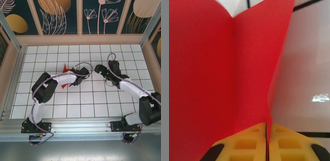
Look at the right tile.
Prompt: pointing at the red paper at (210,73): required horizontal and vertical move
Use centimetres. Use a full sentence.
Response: To point right at the red paper at (210,73), I need to shift 4.6 cm left and 3.1 cm up.

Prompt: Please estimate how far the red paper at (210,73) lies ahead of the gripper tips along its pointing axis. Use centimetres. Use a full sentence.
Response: The gripper's remaining advance to be level with the red paper at (210,73) is 2.7 cm.

